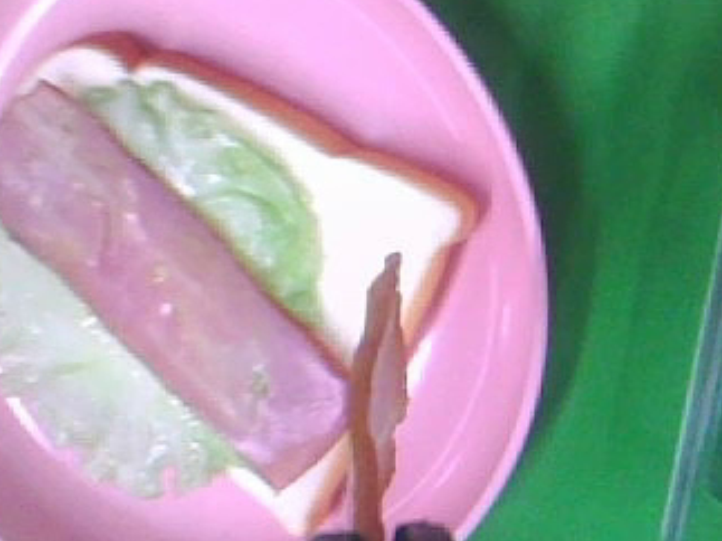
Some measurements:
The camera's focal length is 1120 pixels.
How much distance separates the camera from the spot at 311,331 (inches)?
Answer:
~11.9 inches
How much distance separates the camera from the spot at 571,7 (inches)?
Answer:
~11.5 inches
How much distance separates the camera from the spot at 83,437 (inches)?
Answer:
~13.1 inches
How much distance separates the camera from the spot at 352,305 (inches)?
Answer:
~11.8 inches
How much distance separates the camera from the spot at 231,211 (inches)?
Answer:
~11.8 inches
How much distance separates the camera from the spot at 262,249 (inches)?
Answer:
~11.8 inches
